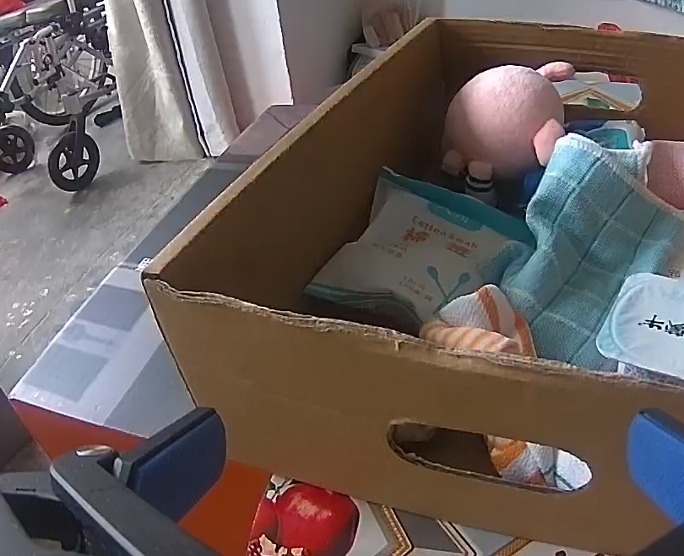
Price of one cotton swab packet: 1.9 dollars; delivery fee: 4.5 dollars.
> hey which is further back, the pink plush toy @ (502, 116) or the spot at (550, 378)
The pink plush toy @ (502, 116).
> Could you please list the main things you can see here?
I can see an open cardboard box holding a pink round toy, a white and teal packet, and some cloths, with a wheelchair and a curtain in the background.
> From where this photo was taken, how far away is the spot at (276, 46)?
About 1620 mm.
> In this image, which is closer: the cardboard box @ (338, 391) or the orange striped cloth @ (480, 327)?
The cardboard box.
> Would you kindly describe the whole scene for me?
An open brown cardboard box filled with soft cloths, a packet and a round pink item sits on top of another printed box. Behind it, a wheelchair stands on a grey floor near a pale curtain. Two gripper fingers with blue pads reach in from the bottom of the view.
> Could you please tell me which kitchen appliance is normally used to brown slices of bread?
A toaster.
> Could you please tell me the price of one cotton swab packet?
It is 1.9 dollars.
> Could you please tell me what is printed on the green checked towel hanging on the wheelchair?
The checked towel is blue and lies in the box, not on the wheelchair.
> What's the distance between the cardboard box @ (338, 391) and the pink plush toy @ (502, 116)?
About 266 mm.
